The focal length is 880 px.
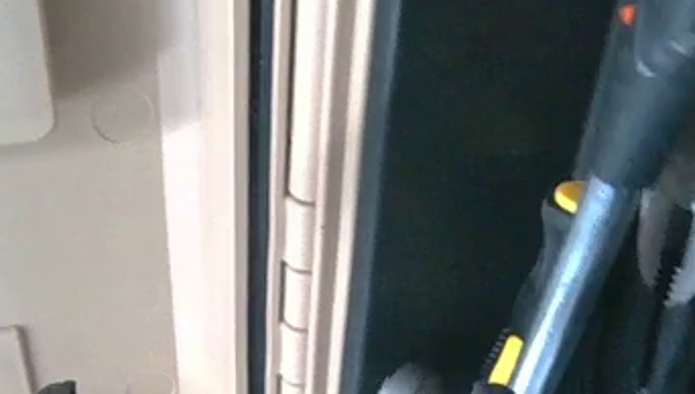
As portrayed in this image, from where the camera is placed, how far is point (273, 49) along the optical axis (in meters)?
0.192

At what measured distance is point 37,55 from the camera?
7.51 inches

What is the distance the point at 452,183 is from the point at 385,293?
30 mm

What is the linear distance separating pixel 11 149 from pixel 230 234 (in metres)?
0.058

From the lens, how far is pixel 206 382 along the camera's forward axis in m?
0.265

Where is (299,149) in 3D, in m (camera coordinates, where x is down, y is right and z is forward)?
(-0.010, -0.011, 0.200)

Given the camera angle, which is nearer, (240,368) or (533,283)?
(533,283)

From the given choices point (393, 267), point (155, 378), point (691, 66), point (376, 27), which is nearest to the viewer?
point (691, 66)

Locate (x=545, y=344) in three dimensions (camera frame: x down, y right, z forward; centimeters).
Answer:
(3.1, 4.1, 18.7)

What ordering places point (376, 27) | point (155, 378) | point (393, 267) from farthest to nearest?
point (155, 378), point (393, 267), point (376, 27)

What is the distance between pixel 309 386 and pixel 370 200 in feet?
0.217

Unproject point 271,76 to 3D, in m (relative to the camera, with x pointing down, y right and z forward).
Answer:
(-0.026, -0.017, 0.196)

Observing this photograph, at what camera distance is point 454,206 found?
19.3cm

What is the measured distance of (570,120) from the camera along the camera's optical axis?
0.190 m

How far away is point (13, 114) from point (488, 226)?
109 mm

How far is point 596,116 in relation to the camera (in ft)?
0.570

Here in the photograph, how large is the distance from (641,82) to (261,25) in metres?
0.081

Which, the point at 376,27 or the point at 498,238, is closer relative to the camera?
the point at 376,27

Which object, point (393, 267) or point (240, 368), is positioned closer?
point (393, 267)

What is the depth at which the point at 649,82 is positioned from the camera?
0.146m

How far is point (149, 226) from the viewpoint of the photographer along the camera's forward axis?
24.4 cm

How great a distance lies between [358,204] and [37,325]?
4.44 inches

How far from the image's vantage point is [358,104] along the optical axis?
18.0 cm
